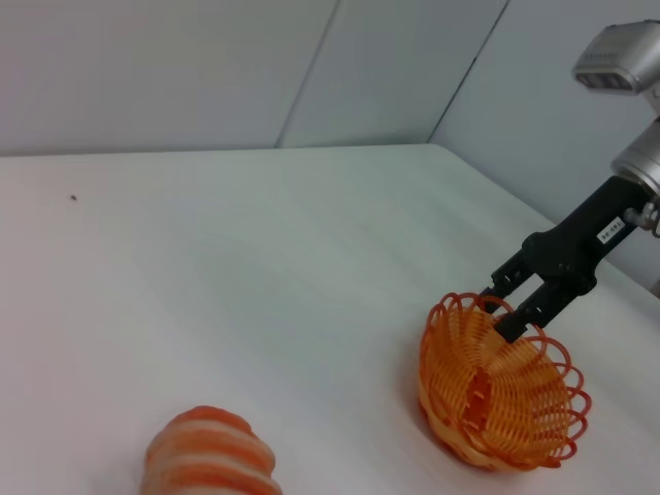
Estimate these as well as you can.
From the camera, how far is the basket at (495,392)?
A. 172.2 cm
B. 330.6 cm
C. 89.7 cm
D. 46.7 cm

D

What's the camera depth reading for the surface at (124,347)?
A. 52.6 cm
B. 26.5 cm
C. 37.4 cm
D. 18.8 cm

C

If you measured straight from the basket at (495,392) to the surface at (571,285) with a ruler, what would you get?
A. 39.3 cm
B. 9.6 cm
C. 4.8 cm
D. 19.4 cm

B

